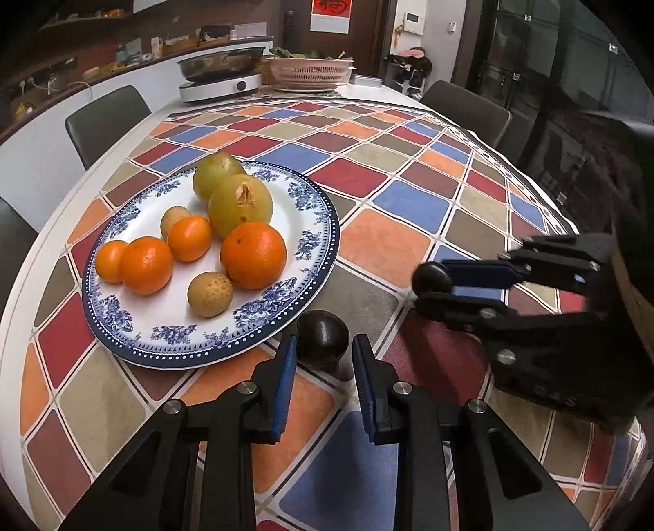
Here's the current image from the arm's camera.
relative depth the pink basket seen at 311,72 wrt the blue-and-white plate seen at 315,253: 31 cm
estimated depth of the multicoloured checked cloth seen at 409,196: 24 cm
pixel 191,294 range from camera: 13 cm
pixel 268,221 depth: 18 cm
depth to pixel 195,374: 12 cm
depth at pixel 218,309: 13 cm
